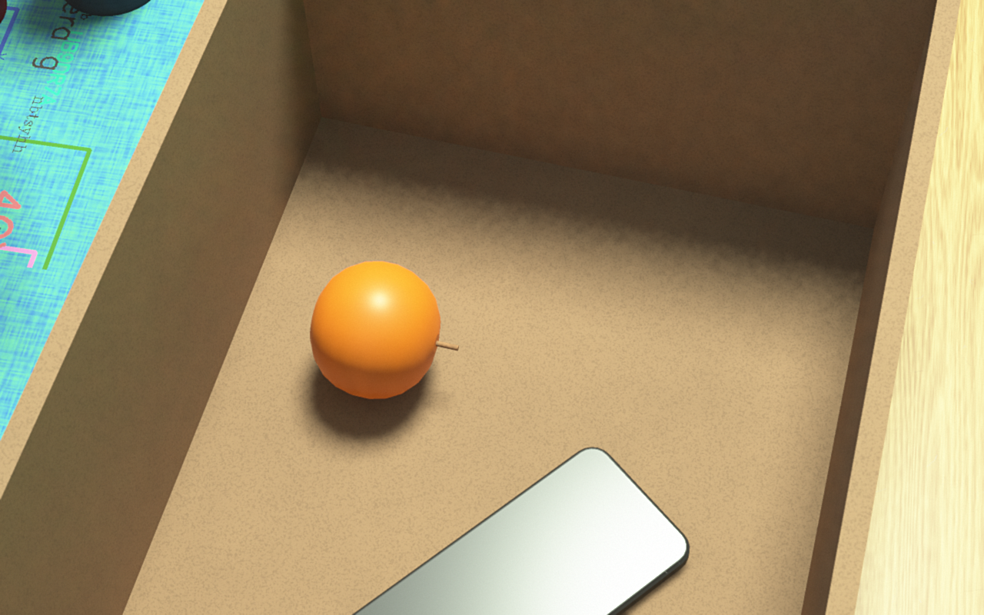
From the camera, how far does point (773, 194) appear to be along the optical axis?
0.883m

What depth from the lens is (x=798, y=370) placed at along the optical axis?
33.20 inches

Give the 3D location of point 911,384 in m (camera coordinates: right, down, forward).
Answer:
(0.194, 0.036, 0.843)

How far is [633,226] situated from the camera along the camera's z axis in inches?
34.99

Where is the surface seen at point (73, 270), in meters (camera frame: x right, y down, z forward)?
(-0.203, -0.018, 0.885)

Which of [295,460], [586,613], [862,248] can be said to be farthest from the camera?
[862,248]

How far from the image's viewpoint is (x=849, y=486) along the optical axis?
2.053 ft

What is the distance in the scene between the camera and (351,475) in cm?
81.9

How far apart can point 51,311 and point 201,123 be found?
0.171m

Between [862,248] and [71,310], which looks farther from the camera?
[862,248]

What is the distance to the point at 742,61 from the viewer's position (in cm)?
80.9

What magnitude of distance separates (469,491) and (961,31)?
0.371 m

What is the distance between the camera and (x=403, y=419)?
0.834 m

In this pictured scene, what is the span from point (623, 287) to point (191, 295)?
0.688 feet

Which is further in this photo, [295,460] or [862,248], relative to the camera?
[862,248]

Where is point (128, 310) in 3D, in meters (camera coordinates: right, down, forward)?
(-0.142, 0.001, 0.714)

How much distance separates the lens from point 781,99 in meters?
0.824

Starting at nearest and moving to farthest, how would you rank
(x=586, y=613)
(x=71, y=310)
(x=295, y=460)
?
1. (x=71, y=310)
2. (x=586, y=613)
3. (x=295, y=460)

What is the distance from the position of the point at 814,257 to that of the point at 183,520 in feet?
1.057

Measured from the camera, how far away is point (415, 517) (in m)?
0.807

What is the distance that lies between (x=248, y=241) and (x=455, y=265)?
100 mm

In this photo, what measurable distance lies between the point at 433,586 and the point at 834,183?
27.2cm
